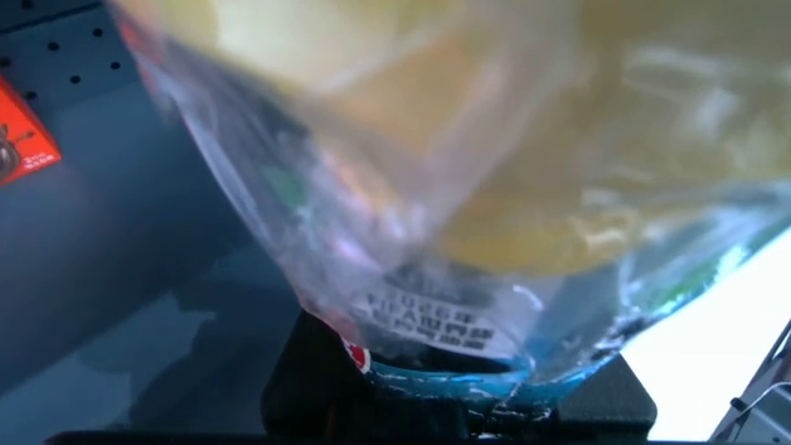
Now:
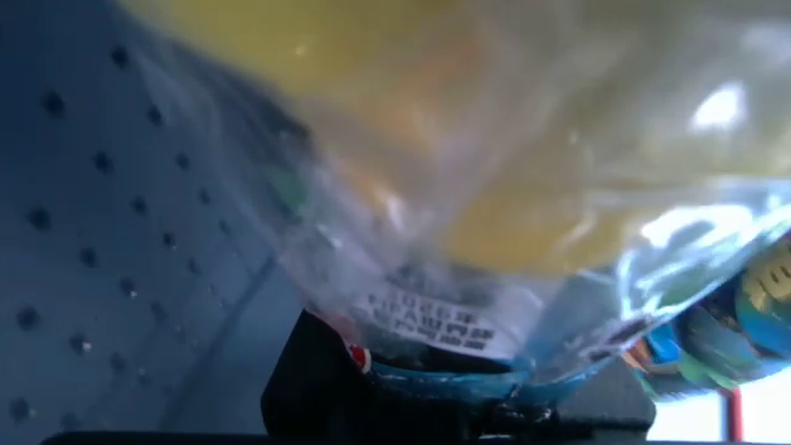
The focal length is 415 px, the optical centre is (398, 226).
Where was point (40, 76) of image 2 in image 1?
out of view
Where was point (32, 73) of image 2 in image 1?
out of view
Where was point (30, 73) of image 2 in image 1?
out of view
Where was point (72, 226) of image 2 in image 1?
out of view
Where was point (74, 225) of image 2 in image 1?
out of view
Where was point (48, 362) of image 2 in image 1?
out of view
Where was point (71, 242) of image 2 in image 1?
out of view
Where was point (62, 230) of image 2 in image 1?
out of view
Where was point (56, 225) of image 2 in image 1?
out of view
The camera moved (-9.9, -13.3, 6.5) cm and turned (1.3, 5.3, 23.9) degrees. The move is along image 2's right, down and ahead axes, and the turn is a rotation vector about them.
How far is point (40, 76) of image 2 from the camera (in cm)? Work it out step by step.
Same point in image 1: out of view, so can't triangulate
Depth ~ 9.8 cm
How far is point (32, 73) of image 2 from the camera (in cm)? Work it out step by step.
Same point in image 1: out of view, so can't triangulate
Depth ~ 9.7 cm
